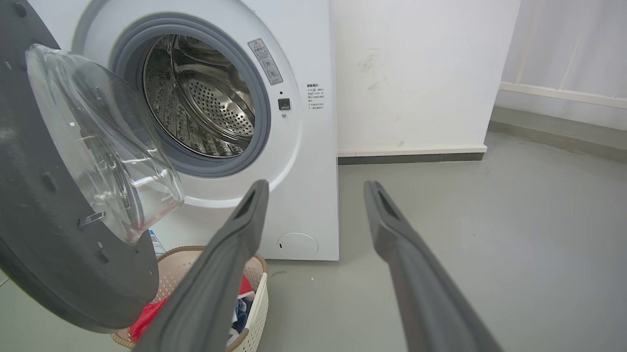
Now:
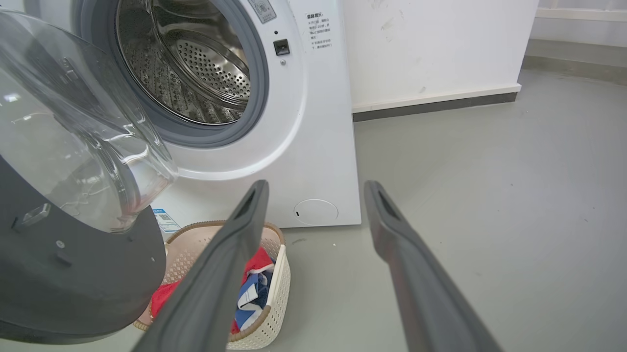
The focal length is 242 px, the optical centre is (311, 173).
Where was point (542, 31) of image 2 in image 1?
[505, 101]
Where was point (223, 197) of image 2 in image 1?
[212, 224]
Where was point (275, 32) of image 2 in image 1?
[280, 92]
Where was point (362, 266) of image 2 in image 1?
[337, 301]
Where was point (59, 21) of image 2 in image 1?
[97, 58]
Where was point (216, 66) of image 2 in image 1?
[221, 104]
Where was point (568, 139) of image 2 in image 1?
[525, 197]
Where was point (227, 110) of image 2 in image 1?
[225, 144]
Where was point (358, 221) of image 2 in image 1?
[336, 257]
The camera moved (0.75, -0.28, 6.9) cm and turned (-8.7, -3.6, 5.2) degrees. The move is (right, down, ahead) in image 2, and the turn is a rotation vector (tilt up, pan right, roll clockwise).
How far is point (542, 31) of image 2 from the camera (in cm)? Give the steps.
Match in image 1: (505, 101)
Lens distortion: too large to triangulate
Depth ~ 121.3 cm
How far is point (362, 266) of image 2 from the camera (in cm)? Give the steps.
Match in image 1: (337, 301)
Lens distortion: small
Without the rotation = (337, 301) rotated by (8.7, 3.6, -5.2) degrees = (360, 255)
Parallax in y = 255 - 266 = -11 px
Pixels from centre = 255 - 173 = 82 px
Depth = (focal length * move down - pixels from centre * move ahead) / parallax = (242 * (-0.28) - 82 * 6.9) / (-11) = (-67.76 - 565.8) / (-11) = -633.56 / (-11) = 57.6 cm
